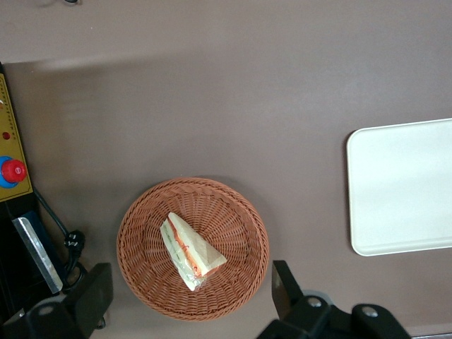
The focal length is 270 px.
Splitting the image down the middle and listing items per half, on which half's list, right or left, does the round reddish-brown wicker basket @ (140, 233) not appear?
right
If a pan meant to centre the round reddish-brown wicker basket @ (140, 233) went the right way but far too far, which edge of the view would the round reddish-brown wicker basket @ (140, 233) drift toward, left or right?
right
